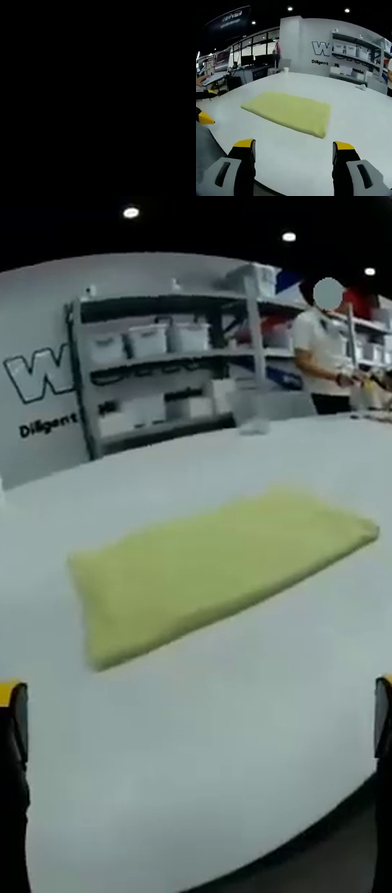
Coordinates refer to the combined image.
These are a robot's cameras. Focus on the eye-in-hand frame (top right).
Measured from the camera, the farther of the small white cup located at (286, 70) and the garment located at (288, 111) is the small white cup.
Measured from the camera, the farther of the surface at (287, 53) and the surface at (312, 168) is the surface at (287, 53).
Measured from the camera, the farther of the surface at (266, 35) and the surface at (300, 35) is the surface at (266, 35).
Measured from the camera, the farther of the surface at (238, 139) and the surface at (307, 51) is the surface at (307, 51).
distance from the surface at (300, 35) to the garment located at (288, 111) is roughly 2.74 meters
